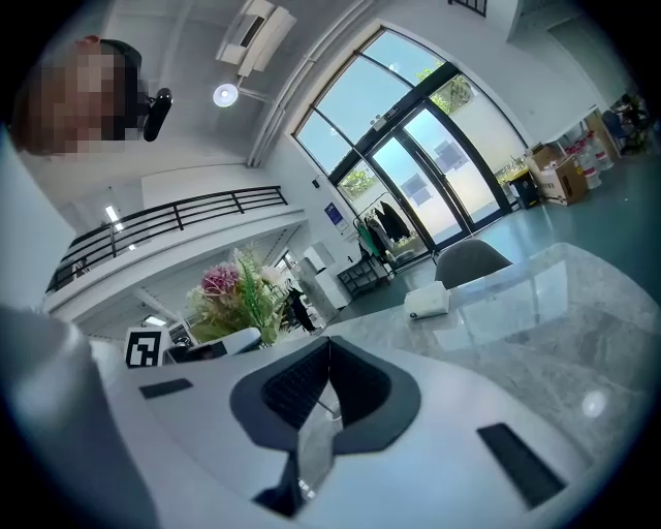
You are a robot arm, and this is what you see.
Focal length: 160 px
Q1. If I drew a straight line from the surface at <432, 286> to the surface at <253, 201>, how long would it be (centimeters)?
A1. Approx. 412.0cm.

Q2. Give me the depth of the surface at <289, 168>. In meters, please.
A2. Approx. 3.842m.

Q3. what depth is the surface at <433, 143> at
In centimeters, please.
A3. Approx. 216.7cm.

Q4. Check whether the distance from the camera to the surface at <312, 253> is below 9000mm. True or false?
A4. True.

